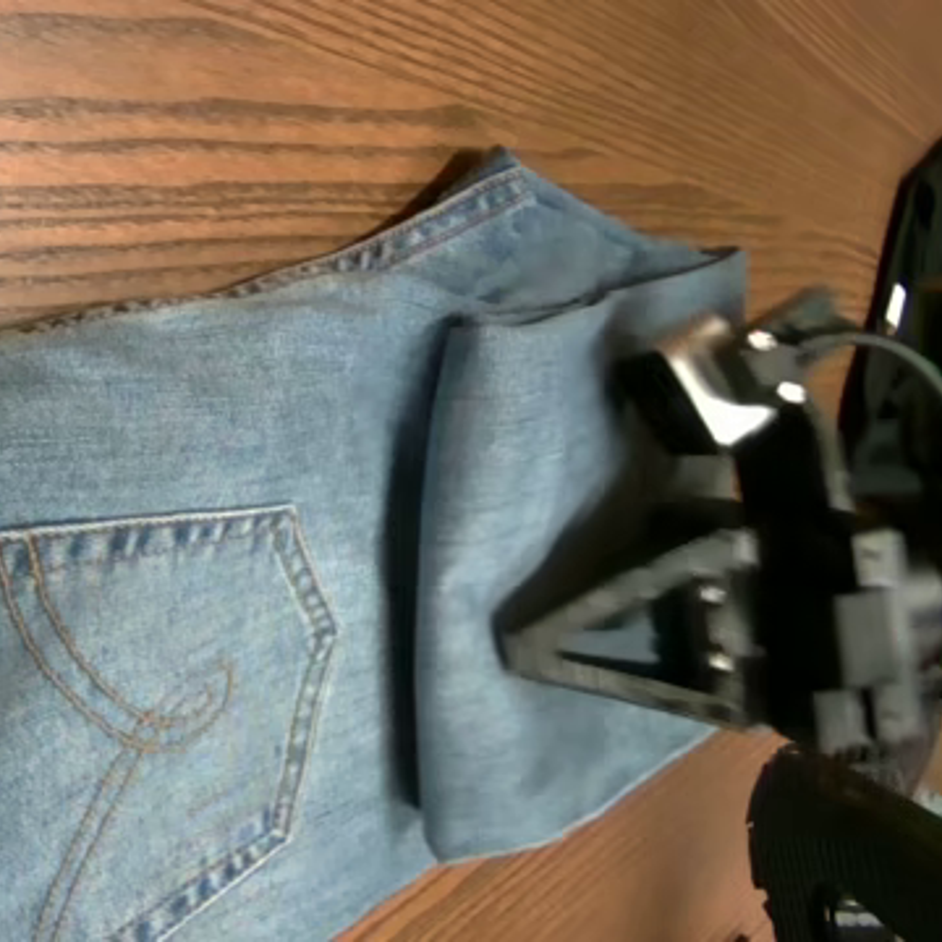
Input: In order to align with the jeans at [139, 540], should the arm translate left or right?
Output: Left
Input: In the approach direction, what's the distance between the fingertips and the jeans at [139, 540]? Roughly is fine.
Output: Approximately 10 centimeters
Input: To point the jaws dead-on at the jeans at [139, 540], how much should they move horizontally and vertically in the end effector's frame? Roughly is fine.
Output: 5 centimeters left; 3 centimeters down
